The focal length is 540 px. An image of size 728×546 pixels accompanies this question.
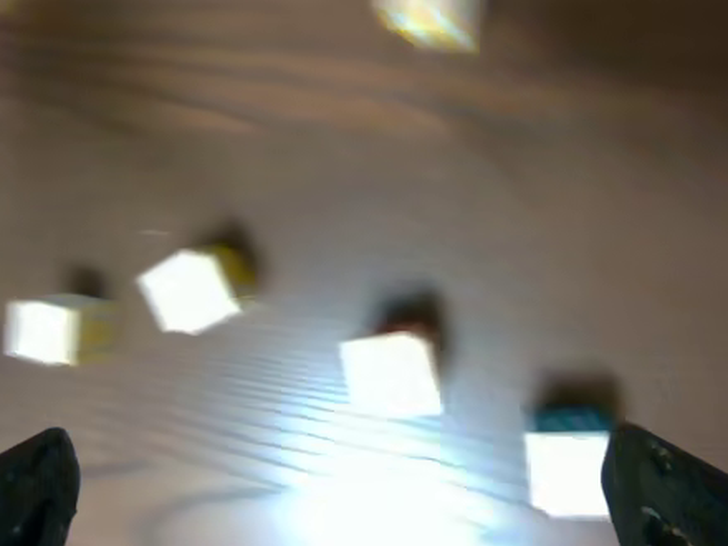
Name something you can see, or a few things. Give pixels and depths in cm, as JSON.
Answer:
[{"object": "block", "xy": [394, 374], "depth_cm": 22.7}]

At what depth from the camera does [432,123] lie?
0.246 m

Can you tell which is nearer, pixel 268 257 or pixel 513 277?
pixel 513 277

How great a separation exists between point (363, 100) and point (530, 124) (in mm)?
76

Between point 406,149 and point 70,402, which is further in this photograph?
point 70,402

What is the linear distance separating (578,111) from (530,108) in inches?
0.76

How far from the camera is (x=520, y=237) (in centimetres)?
24.1

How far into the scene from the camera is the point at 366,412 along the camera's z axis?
0.860 feet

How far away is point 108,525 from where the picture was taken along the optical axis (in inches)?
11.90

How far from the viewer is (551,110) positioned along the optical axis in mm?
235

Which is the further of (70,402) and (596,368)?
(70,402)

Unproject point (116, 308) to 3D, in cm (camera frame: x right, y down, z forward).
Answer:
(-13.8, 2.0, 29.1)

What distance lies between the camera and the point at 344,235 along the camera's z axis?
0.259 m

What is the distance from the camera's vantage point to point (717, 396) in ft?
0.747

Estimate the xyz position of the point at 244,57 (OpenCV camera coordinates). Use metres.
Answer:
(-0.060, -0.108, 0.264)

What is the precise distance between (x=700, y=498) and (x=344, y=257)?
0.646ft

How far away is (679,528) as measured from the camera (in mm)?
79

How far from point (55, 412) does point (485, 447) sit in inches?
9.65
